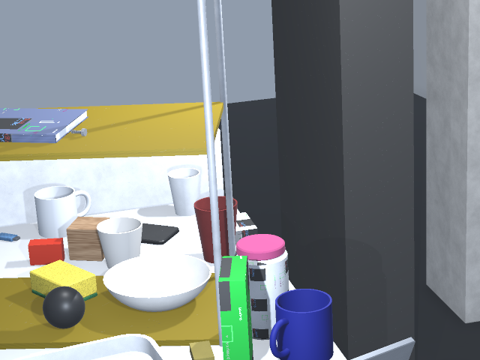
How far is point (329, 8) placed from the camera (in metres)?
2.849

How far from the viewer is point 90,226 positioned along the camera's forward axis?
6.912ft

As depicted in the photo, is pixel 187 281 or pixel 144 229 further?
pixel 144 229

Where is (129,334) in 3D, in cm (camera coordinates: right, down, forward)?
(-16.8, 23.5, 175.6)

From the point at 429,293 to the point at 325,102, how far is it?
1357mm

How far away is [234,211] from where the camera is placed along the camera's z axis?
204.8 cm

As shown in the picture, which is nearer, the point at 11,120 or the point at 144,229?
the point at 11,120

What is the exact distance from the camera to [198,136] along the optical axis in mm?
1726

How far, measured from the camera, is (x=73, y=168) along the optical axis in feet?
7.875

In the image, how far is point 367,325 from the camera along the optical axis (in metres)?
3.063

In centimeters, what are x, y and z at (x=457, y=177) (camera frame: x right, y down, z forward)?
(70.9, -0.9, 377.4)

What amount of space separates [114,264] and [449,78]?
1.959 m

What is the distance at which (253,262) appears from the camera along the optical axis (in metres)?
1.736

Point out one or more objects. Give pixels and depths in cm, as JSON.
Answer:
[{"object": "cube", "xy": [85, 239], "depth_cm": 210.0}]

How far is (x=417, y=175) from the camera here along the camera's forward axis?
17.403 ft

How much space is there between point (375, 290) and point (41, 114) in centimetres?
142.9

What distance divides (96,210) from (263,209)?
2.588 m

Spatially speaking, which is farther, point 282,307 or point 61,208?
point 61,208
